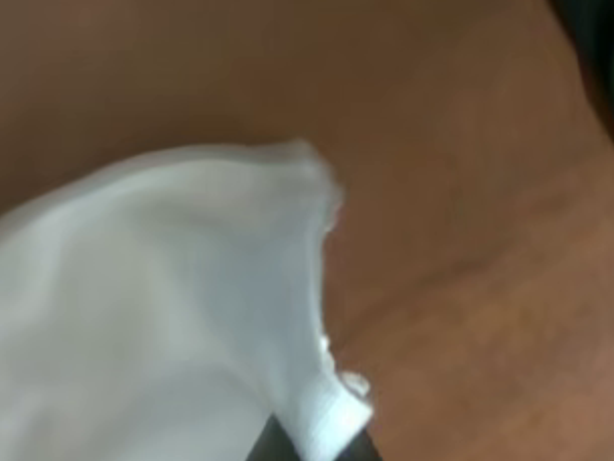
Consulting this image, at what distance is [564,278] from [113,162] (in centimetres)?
27.0

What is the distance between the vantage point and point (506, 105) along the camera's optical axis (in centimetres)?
33.7

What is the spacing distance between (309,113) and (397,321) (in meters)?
0.126

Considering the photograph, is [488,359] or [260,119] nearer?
[488,359]

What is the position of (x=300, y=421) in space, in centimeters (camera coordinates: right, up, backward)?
(-0.1, -2.5, -8.6)

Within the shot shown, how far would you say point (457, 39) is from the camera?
0.349m

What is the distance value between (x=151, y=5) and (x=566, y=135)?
26.4 centimetres

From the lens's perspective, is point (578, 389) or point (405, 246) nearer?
point (578, 389)

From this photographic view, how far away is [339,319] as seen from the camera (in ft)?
1.154

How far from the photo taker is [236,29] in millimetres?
391

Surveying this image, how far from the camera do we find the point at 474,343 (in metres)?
0.330

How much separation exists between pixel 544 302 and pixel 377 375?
0.301 feet

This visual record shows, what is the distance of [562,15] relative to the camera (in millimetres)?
333

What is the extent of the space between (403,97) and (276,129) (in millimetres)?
75

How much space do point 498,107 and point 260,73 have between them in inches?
5.43

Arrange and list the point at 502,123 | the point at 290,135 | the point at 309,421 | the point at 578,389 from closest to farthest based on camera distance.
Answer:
the point at 309,421, the point at 578,389, the point at 502,123, the point at 290,135

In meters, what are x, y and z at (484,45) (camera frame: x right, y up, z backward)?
(0.095, 0.099, -0.344)

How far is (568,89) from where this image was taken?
0.329 meters

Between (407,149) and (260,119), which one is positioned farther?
(260,119)

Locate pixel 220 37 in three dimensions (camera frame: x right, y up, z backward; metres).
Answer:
(-0.053, 0.118, -0.394)

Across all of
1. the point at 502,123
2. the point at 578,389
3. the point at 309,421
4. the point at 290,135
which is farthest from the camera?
the point at 290,135

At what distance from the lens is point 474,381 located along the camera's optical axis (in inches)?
12.92

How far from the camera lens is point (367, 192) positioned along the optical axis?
1.165 ft
